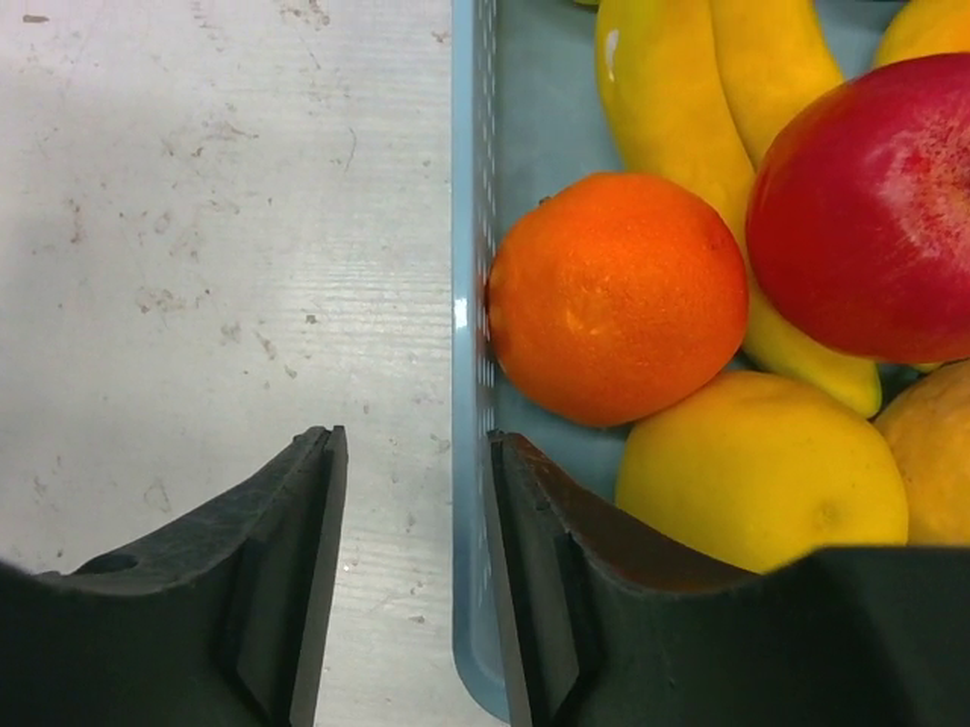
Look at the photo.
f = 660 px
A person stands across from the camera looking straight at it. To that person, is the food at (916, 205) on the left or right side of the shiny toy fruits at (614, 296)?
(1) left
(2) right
1
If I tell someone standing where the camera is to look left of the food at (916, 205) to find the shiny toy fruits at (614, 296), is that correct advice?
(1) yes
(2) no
1
